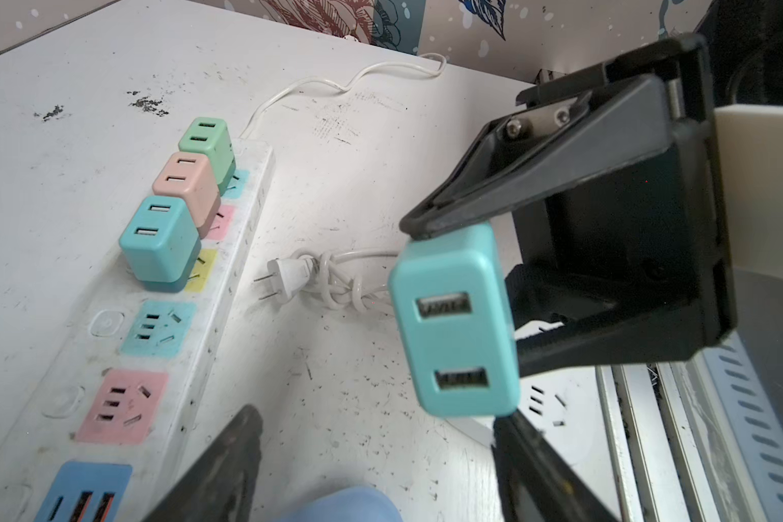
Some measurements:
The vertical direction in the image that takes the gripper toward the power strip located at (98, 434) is down.
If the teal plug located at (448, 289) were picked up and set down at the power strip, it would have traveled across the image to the left.
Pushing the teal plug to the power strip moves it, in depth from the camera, farther
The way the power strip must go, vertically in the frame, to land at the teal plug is up.
